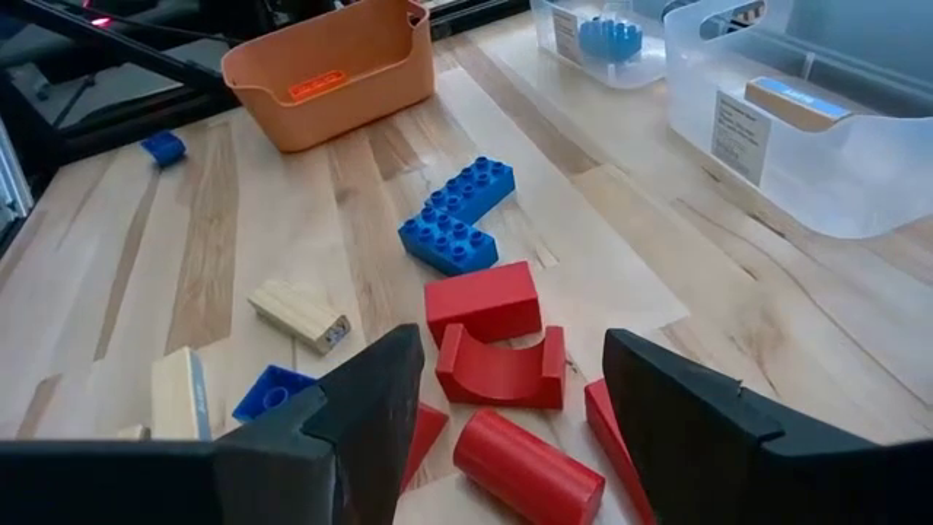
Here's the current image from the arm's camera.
* **end effector lateral offset to the red rectangular brick at (x=483, y=301):** 0.007 metres left
* **hand-frame displacement to the red cylinder at (x=528, y=468):** 0.010 metres right, 0.086 metres down and 0.054 metres forward
* **approach-axis distance from fingertips to the red rectangular brick at (x=483, y=301):** 0.135 metres
* **axial distance tip to the red arch-shaped block at (x=503, y=368):** 0.116 metres
